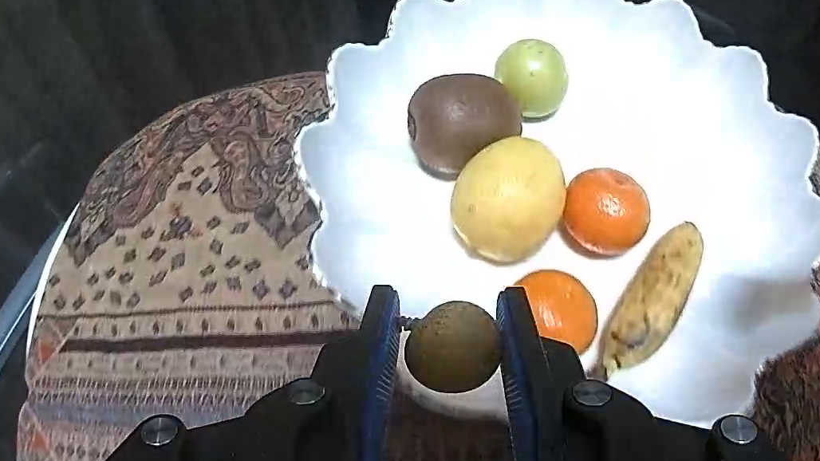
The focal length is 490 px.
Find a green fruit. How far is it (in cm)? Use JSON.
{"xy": [531, 78], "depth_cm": 28.6}
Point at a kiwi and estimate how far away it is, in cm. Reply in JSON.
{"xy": [463, 120], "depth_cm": 25.2}
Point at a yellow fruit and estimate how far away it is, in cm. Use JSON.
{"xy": [507, 198], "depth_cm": 22.2}
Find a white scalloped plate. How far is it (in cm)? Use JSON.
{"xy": [717, 146], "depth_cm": 27.7}
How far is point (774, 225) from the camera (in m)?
0.23
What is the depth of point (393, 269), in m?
0.23
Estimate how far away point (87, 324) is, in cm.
23.0
